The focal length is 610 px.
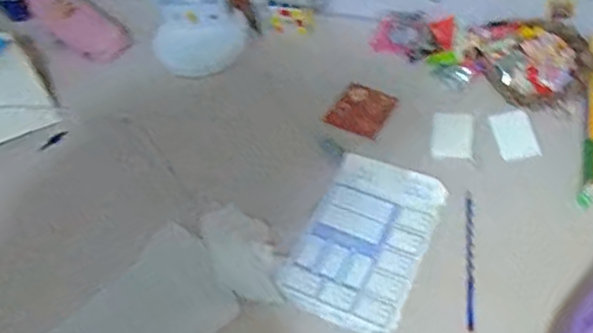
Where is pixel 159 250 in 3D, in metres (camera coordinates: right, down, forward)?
(-0.145, 0.092, 0.730)

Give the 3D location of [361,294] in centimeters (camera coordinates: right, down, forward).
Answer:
(7.7, 14.4, 69.9)

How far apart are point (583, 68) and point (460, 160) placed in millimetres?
217

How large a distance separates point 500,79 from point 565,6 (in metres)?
0.137

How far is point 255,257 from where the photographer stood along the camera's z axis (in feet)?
2.381

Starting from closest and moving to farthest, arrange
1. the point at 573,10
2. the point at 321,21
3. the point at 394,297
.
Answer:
the point at 394,297, the point at 573,10, the point at 321,21

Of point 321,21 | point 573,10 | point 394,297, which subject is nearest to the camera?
point 394,297

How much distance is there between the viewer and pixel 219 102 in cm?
95.6

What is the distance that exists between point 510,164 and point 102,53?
2.157 feet

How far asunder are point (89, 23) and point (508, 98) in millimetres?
657

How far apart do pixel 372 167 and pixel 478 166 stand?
13.9cm

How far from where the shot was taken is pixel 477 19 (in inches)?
32.68

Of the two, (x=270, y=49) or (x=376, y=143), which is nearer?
(x=376, y=143)

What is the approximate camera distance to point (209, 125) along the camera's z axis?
0.955 metres

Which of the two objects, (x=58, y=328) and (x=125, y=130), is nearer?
(x=58, y=328)

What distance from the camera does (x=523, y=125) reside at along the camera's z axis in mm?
759

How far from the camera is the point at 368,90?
2.792 ft

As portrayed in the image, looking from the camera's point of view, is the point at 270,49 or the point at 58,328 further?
the point at 270,49

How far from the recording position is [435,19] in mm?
858

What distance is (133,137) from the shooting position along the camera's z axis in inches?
37.58

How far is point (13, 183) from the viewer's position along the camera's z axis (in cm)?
93.3

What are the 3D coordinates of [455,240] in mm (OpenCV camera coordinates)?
(189, 87, 699)

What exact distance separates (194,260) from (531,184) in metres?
0.421
